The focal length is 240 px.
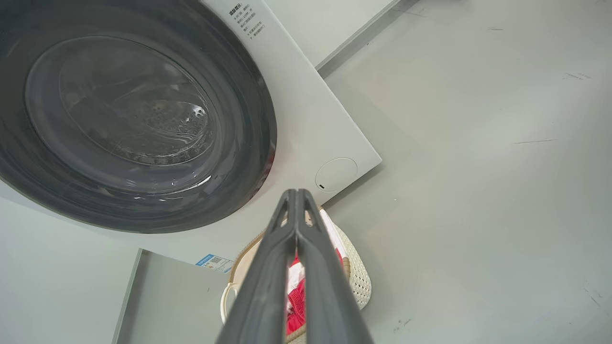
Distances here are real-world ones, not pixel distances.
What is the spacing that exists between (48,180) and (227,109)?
0.36 meters

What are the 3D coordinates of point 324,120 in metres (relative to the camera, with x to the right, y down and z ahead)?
(0.038, -0.146, 0.488)

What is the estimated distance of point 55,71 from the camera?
0.34 m

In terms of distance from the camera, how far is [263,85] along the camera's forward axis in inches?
15.38

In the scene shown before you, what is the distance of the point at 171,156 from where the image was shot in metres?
0.51

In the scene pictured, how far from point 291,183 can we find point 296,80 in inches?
9.06

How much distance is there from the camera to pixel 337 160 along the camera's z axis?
55.9 centimetres

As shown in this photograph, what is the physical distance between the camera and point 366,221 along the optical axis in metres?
0.56

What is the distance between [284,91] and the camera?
43.2 centimetres

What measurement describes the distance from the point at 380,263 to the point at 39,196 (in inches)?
26.16

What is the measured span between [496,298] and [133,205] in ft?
2.24

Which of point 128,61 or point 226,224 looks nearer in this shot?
point 128,61

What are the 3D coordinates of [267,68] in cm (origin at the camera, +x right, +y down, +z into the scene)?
(-6.6, -21.0, 40.2)

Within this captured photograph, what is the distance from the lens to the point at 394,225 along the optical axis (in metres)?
0.51

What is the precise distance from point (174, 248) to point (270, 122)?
1.417 feet

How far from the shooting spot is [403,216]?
508 mm

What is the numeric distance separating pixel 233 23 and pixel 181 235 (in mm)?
481

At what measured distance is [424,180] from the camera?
0.52 meters

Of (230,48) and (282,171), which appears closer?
(230,48)

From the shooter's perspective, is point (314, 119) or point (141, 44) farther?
point (314, 119)

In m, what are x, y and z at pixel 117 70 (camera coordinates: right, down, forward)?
(-0.310, -0.199, 0.378)
